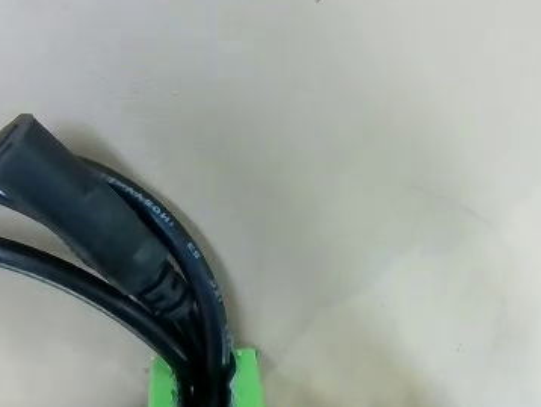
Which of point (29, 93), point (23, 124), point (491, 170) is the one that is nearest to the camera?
point (23, 124)

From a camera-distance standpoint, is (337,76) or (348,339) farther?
(348,339)

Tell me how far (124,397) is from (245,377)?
4.7 cm

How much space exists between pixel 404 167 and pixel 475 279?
46 millimetres

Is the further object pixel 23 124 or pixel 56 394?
pixel 56 394

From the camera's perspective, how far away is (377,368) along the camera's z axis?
0.168 m

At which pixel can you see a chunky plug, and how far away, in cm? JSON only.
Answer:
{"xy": [59, 180], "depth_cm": 10.6}

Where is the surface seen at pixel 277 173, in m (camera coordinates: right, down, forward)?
(0.002, -0.008, 0.143)

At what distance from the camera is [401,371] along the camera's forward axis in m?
0.170

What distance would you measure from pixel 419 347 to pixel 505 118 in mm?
76

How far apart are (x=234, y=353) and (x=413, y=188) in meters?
0.067

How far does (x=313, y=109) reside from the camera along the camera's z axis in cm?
13.9

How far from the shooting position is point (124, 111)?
0.433ft

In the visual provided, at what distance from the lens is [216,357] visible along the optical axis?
0.142 meters

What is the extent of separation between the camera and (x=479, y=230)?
158 mm

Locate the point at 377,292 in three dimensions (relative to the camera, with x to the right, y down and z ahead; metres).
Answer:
(0.032, 0.026, 0.159)

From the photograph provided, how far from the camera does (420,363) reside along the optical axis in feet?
0.559

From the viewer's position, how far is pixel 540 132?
0.497 ft
